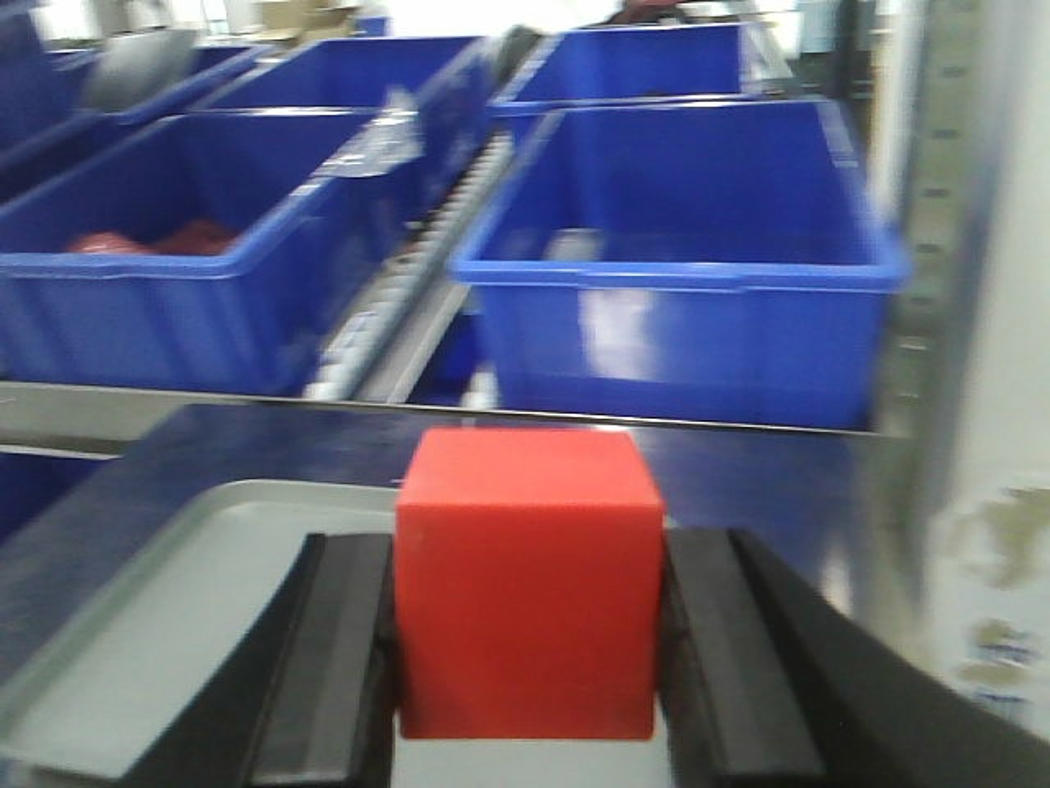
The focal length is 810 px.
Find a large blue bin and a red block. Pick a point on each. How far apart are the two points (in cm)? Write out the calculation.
Large blue bin: at (668, 283), depth ~ 67.2 cm
Red block: at (530, 540), depth ~ 9.9 cm
Gap in the image plane ~ 14.8 cm
Depth gap = 67.2 - 9.9 = 57.3 cm
Distance = sqrt(gap in the image plane**2 + depth gap**2) = sqrt(14.8**2 + 57.3**2) = 59.2 cm
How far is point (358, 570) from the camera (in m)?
0.104
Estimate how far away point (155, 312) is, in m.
0.797
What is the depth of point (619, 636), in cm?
10.5
